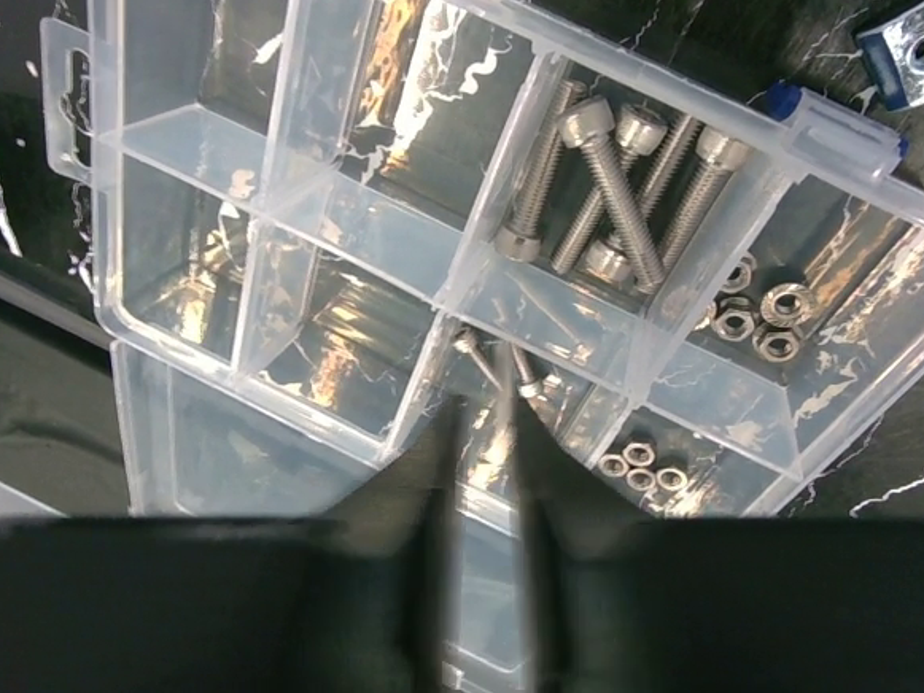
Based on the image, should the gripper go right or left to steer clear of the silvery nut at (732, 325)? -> Left
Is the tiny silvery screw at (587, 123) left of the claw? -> Nope
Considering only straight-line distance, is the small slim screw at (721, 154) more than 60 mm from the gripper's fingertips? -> Yep
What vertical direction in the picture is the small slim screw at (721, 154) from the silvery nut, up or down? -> Up
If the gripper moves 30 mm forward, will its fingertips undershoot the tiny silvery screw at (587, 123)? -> Yep
